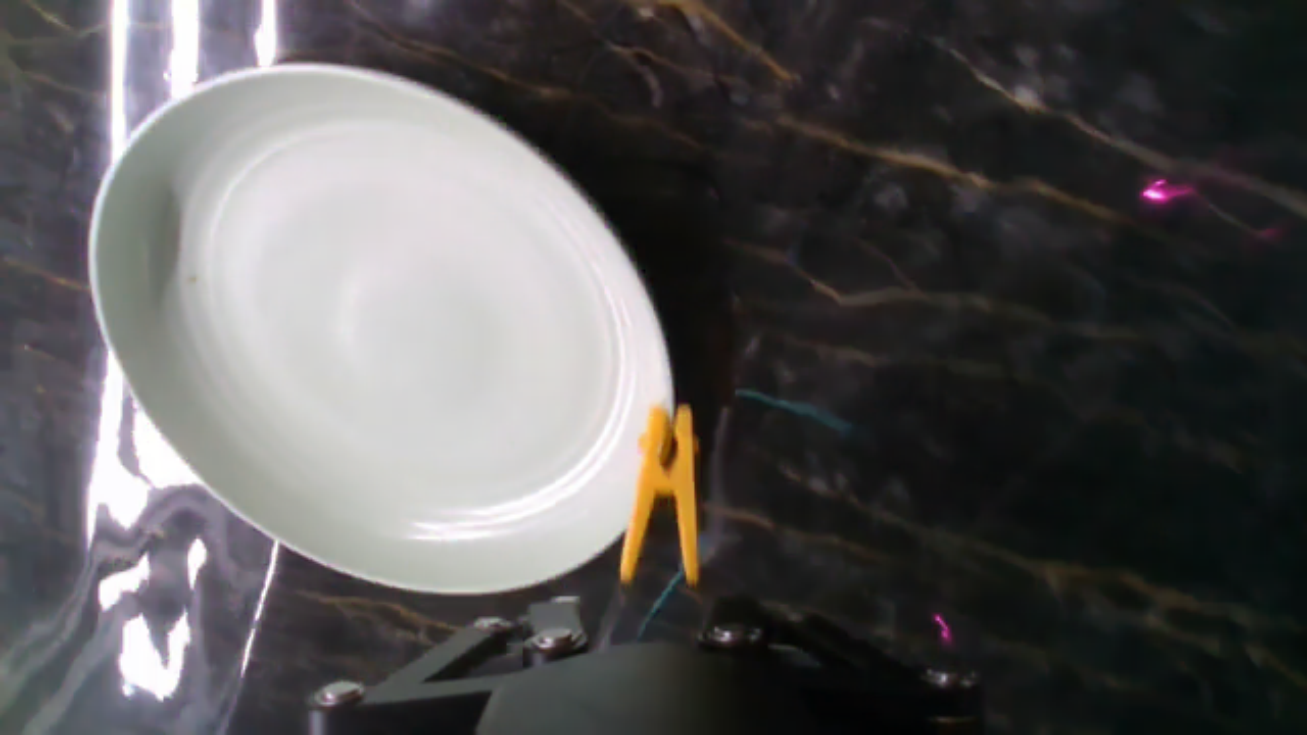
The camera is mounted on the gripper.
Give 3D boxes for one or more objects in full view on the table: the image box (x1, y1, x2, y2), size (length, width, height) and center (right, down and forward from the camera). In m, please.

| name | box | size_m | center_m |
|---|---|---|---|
| white plate | [90, 65, 672, 592] | [0.242, 0.207, 0.029] | [-0.114, -0.008, 0.393] |

